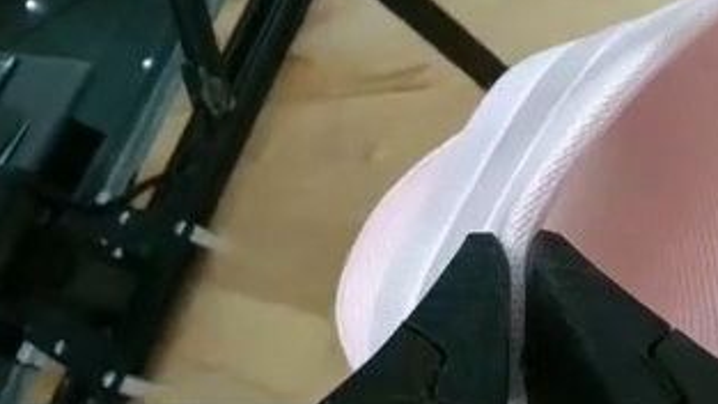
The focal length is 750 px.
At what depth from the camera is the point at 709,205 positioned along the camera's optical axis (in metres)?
0.154

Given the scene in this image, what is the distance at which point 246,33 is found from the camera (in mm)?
632

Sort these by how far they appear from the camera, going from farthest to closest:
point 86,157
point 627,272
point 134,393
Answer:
point 86,157
point 134,393
point 627,272

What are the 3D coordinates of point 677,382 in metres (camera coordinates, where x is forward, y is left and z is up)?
(0.062, -0.027, -0.015)

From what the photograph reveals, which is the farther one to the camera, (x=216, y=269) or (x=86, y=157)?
(x=86, y=157)

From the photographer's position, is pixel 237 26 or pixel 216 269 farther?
pixel 237 26

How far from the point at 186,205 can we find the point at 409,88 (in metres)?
0.204

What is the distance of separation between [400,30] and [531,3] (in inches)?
4.48

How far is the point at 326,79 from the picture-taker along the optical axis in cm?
53.7

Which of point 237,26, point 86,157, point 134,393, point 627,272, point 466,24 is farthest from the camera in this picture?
point 86,157

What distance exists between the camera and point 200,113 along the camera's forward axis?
583 mm

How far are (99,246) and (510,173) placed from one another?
1.525ft

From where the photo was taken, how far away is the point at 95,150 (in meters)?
0.815

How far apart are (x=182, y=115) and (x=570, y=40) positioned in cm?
36.9

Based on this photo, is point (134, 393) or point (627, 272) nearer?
point (627, 272)

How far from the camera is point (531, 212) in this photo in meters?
0.104

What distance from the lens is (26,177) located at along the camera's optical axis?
0.501 metres

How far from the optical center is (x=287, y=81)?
0.579 metres

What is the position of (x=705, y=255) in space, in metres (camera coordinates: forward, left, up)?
(0.153, -0.074, -0.012)

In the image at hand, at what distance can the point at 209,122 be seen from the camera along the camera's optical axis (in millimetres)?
578

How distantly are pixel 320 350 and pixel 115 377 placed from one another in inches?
7.15

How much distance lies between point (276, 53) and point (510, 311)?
54.3 centimetres

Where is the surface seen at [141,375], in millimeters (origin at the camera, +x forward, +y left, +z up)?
(538, 146, -116)
